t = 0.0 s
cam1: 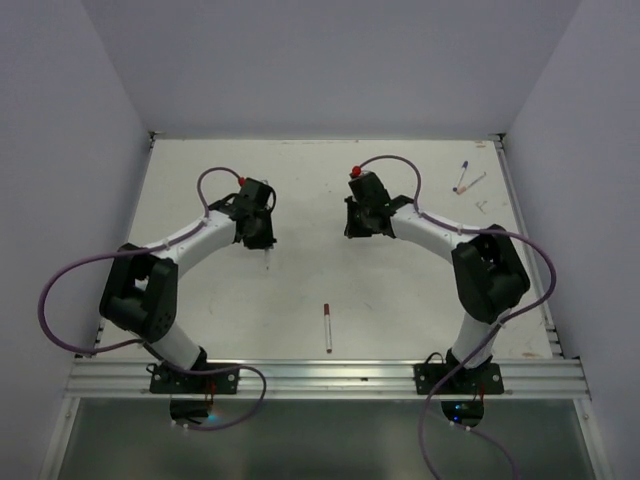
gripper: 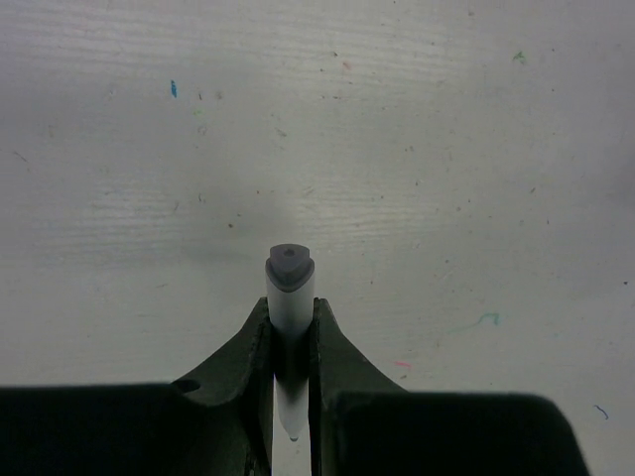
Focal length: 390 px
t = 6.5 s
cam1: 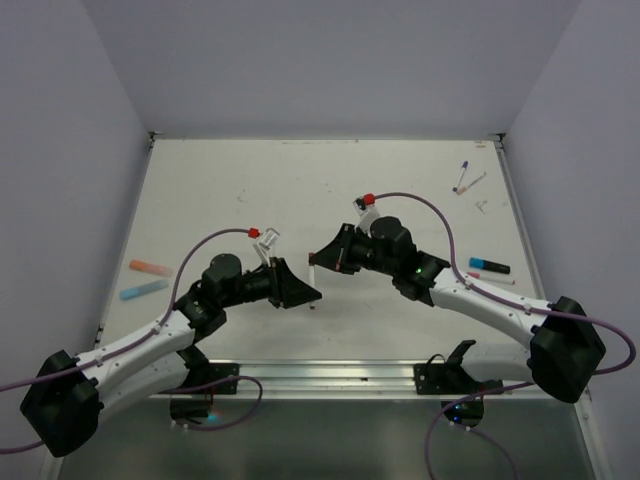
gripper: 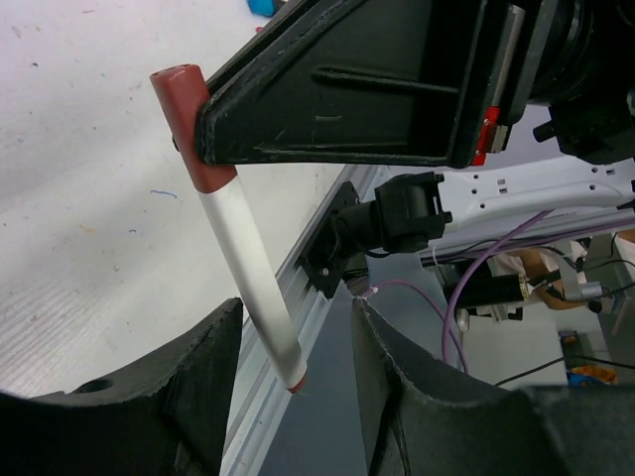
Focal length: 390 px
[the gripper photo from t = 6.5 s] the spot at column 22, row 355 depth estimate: 20.9 centimeters
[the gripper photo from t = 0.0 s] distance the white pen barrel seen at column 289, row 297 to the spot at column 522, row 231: 16.9 centimeters
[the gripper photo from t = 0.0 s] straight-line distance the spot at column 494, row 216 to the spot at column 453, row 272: 3.8 centimeters
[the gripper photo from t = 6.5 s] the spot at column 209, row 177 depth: 9.9 centimeters
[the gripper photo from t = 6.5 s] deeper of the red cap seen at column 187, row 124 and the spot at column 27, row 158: the spot at column 27, row 158
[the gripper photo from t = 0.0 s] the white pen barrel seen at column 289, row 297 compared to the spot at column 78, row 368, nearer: the white pen barrel seen at column 289, row 297
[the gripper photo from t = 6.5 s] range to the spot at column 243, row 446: 32.0 centimeters
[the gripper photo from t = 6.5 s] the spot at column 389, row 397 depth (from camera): 7.4 centimeters
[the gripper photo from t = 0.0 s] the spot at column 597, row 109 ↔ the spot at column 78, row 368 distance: 30.1 centimeters
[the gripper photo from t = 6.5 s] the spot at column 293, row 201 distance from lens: 47.0 centimeters
